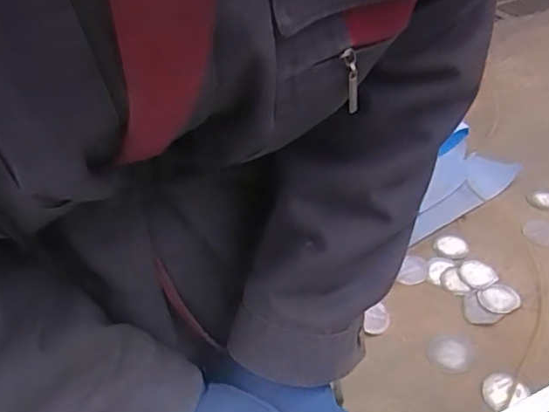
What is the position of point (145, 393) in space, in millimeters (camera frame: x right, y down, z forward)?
(-84, 122, 375)

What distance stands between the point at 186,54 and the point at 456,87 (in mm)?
226

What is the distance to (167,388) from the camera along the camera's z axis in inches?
15.17

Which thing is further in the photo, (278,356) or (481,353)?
(481,353)

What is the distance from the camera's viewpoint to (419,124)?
37.1cm

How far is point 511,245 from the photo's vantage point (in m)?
1.61

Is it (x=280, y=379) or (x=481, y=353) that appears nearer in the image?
(x=280, y=379)

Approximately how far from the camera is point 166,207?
1.295 ft

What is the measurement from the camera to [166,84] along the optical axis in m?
0.19

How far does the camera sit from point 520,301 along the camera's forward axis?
4.867 feet

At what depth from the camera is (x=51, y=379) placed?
1.152 ft

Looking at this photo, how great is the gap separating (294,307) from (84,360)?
140 millimetres

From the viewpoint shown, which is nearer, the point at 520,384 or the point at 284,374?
the point at 284,374

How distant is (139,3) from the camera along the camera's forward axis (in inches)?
6.82

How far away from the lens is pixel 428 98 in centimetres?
35.8

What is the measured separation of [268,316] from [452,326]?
1186mm

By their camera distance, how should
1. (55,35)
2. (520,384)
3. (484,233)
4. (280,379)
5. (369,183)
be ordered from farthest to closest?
(484,233)
(520,384)
(280,379)
(369,183)
(55,35)

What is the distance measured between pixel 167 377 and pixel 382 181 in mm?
198

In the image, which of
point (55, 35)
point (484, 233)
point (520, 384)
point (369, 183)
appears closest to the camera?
point (55, 35)

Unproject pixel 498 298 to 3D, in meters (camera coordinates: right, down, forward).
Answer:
(0.608, 0.252, 1.495)

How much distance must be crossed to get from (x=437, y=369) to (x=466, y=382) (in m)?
0.07

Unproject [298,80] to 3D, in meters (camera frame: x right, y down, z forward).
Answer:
(0.011, -0.056, 0.248)

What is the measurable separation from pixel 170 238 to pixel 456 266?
132.4cm
